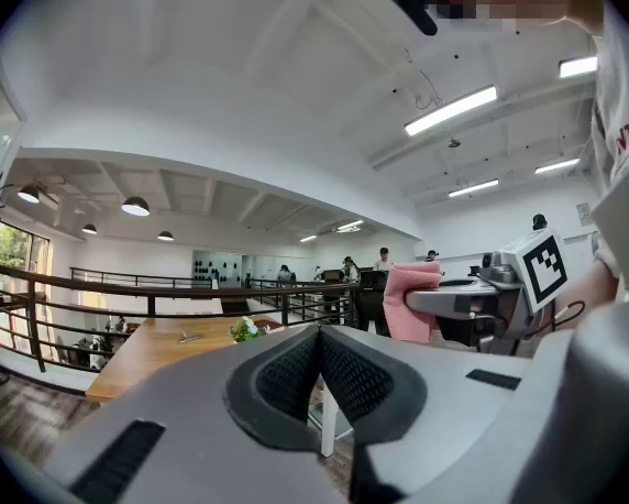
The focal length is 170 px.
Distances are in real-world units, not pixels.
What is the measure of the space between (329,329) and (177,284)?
6.922m

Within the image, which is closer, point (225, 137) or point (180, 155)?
point (180, 155)

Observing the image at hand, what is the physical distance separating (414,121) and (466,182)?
9.710ft

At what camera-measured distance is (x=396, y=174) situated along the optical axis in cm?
343.8

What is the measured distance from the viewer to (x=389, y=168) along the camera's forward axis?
10.705ft

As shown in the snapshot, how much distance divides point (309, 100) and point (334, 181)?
4.405 ft

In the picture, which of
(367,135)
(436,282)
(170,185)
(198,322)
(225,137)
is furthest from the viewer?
(170,185)

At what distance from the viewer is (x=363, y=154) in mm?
3093

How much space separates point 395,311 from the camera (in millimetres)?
204

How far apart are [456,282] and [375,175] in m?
3.708

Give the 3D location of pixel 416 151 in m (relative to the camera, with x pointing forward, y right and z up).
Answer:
(2.463, 1.874, 1.847)

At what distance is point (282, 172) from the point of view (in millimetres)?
1878

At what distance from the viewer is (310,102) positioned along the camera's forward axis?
2.022 m

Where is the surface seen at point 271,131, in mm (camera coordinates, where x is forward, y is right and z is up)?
(1854, -582, 1586)

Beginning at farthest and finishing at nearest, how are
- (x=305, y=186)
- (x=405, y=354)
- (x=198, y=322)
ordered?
(x=305, y=186) > (x=198, y=322) > (x=405, y=354)

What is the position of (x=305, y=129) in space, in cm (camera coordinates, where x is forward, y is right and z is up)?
(222.1, -15.4, 191.6)

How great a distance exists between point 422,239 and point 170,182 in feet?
23.755

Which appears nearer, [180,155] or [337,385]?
[337,385]

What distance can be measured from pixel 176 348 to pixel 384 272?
174.1 cm

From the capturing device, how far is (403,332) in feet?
0.617

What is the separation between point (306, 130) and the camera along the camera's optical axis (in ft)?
7.328

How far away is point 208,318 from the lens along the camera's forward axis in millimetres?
1175

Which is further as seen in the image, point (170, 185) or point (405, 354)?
point (170, 185)
